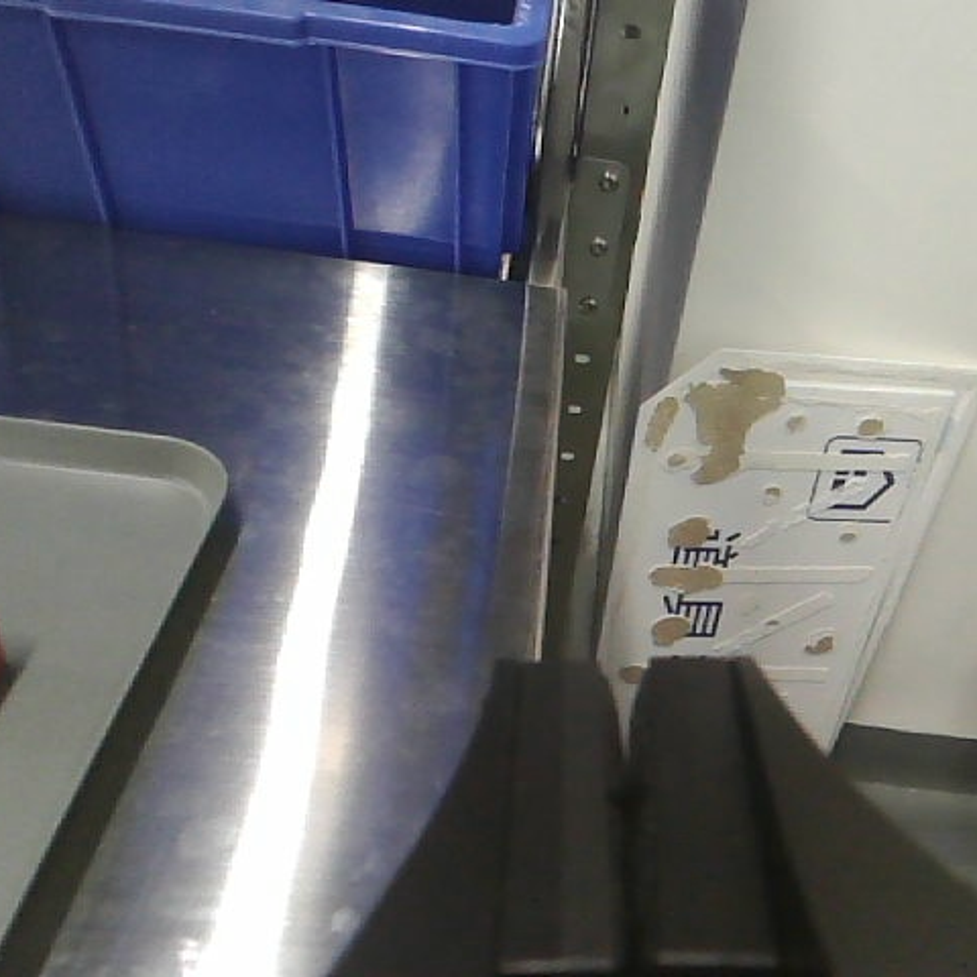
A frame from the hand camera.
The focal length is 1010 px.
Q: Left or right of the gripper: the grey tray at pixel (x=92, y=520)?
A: Left for the grey tray at pixel (x=92, y=520).
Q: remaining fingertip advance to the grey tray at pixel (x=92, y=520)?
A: Around 10 inches forward.
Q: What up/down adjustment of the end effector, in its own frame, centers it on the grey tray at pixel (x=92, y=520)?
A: Move the gripper 4 inches down.
